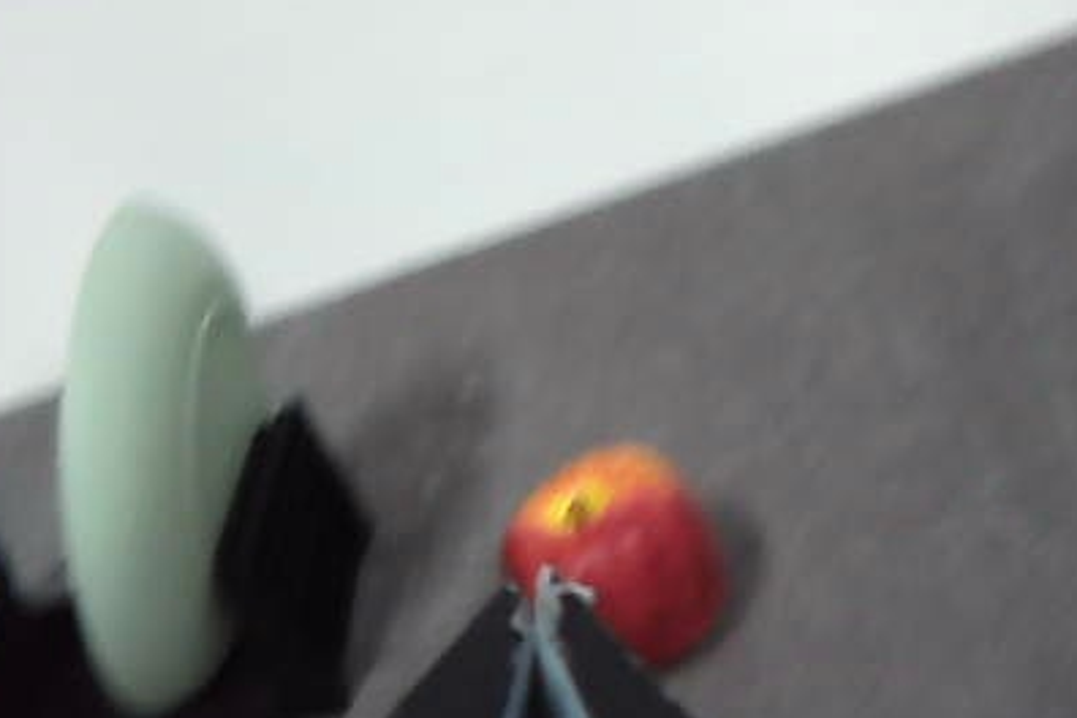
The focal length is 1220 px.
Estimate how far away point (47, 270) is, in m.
0.84
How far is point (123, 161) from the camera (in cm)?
80.4
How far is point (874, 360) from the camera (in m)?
0.54
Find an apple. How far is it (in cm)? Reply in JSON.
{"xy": [621, 528], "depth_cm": 40.2}
